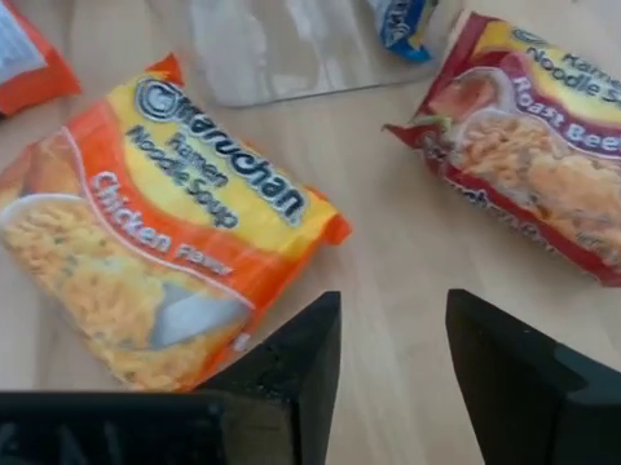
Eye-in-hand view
sensor-to-orange chicken packet near column 157, row 220 distance: 6.8 in
point column 440, row 165 camera depth: 7.6 in
camera-to-red roast beef packet near column 558, row 142 distance: 6.7 in
